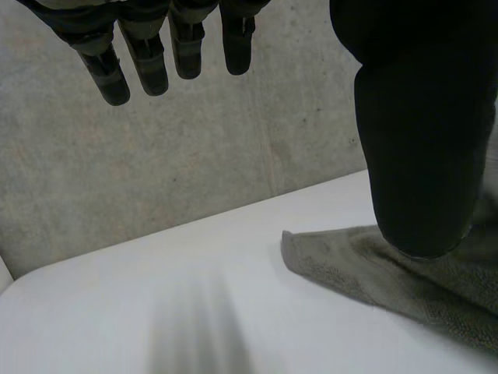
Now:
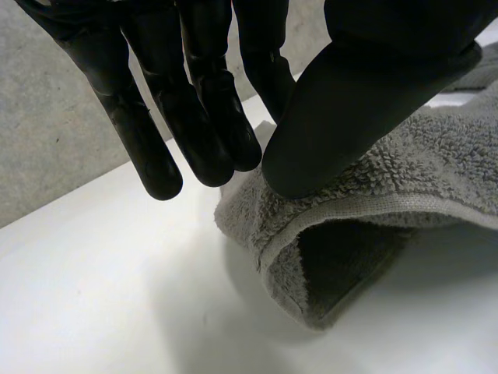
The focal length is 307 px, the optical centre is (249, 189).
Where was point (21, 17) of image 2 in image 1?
[179, 75]
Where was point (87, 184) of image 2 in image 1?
[187, 224]
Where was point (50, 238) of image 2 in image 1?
[148, 273]
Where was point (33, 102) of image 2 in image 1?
[165, 144]
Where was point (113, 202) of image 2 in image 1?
[210, 254]
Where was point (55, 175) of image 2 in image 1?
[163, 210]
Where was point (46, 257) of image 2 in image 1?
[142, 294]
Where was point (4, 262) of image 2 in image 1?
[106, 285]
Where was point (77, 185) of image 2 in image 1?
[178, 223]
